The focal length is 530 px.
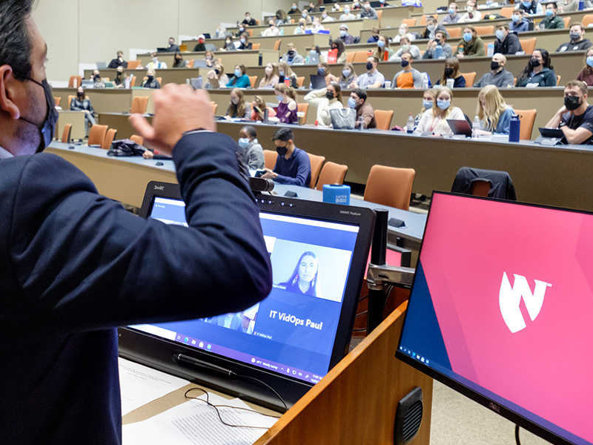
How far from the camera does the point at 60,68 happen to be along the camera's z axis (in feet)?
45.2

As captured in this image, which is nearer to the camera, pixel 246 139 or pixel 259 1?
pixel 246 139

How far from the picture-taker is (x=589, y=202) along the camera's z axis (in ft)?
13.1

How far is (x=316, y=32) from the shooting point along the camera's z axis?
38.7ft

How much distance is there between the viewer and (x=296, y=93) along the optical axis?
26.1 feet

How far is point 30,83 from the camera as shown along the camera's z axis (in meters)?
0.58

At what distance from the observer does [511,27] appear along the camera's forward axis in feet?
27.4

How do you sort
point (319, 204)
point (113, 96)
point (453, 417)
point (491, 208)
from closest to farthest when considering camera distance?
point (491, 208), point (319, 204), point (453, 417), point (113, 96)

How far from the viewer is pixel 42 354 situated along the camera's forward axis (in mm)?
552

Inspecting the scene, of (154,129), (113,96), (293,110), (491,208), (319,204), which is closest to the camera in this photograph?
(154,129)

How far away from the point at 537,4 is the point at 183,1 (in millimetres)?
10328

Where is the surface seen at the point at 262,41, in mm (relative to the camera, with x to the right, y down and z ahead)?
(-818, -4391, 12946)

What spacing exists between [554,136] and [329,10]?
1242cm

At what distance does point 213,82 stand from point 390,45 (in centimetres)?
342

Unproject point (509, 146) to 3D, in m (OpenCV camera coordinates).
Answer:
(1.77, -0.63, 4.45)

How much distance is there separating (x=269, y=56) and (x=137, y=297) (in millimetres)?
11298

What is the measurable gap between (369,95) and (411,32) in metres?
4.14

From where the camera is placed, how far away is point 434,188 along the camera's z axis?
4.92 meters

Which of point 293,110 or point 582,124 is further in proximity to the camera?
point 293,110

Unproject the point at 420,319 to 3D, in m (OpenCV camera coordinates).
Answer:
(0.18, 0.14, 0.79)

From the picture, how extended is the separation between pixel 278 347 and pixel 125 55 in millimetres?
15732

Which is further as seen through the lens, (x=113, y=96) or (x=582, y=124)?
(x=113, y=96)

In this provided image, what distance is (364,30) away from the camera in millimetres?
11749
